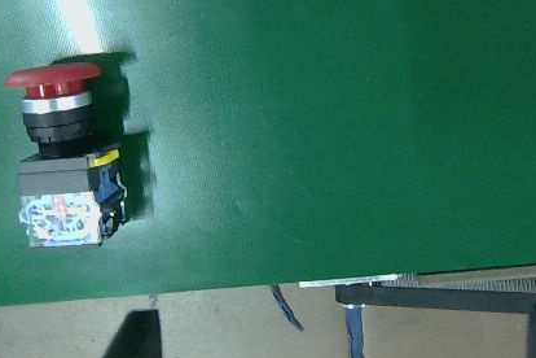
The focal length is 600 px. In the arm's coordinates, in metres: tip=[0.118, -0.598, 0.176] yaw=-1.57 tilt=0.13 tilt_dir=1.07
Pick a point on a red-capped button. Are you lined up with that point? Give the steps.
Red-capped button: at (53, 81)
Where the gripper would land: (352, 219)
Offset right in the image ≈ -0.129 m
Offset up in the image ≈ 0.066 m
Image right, in the arm's axes = (cos(yaw), sin(yaw)) = (cos(-1.57), sin(-1.57)) = (0.001, -1.000)
Image up, in the arm's axes = (-sin(yaw), cos(yaw)) = (1.000, 0.001)
Move = offset right * image right + offset up * image up = -0.129 * (0.001, -1.000) + 0.066 * (1.000, 0.001) = (0.066, 0.129) m
Target = tip + move = (0.118, -0.598) + (0.066, 0.129) = (0.184, -0.469) m
Distance to move = sqrt(0.066^2 + 0.129^2) = 0.145 m
Lined up (within 0.02 m)? 0.145 >= 0.02, so no
